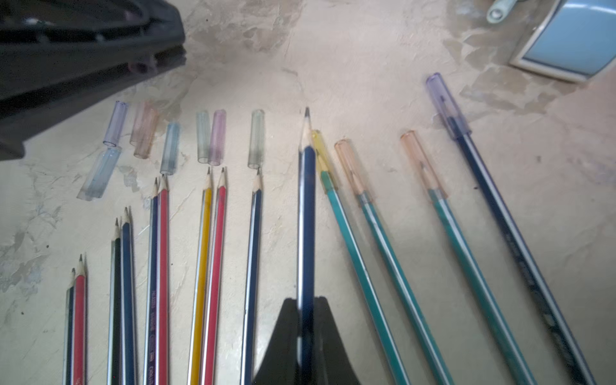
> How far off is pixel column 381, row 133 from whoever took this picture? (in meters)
0.160
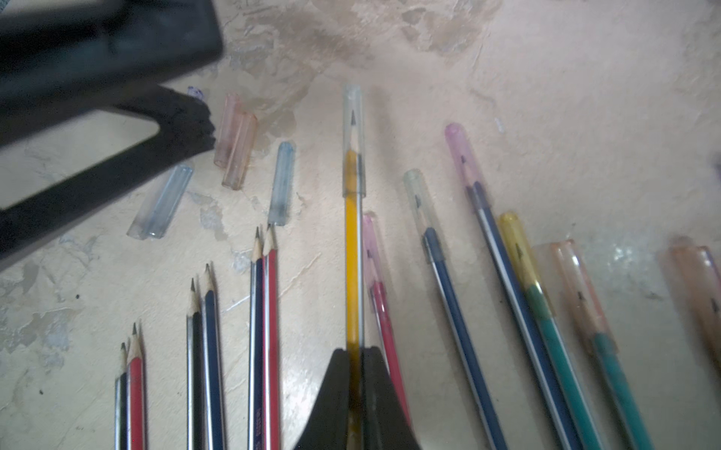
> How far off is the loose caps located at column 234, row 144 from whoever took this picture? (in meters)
0.169
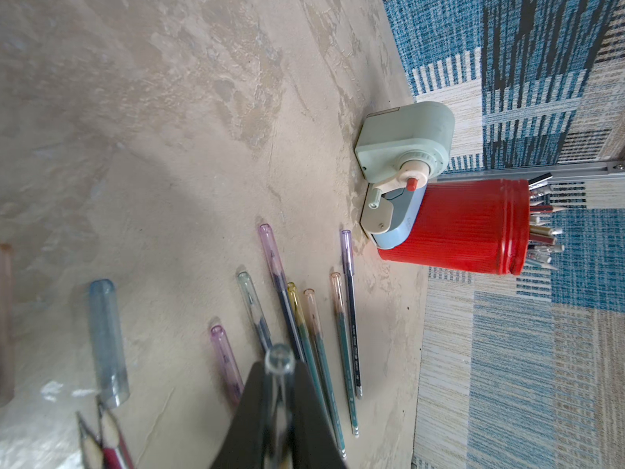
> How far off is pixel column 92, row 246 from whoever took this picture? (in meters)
0.094
